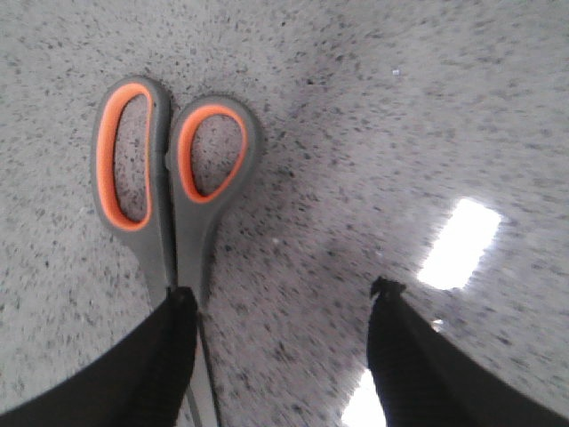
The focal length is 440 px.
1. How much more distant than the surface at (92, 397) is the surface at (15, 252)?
145 mm.
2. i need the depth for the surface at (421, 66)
188 mm.
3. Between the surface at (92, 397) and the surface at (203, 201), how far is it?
126 mm.
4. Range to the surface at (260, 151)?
190 mm.
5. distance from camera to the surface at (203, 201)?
189 mm.
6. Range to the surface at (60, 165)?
211 mm.
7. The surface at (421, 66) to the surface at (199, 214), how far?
114 mm.
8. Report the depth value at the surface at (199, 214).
189 mm.
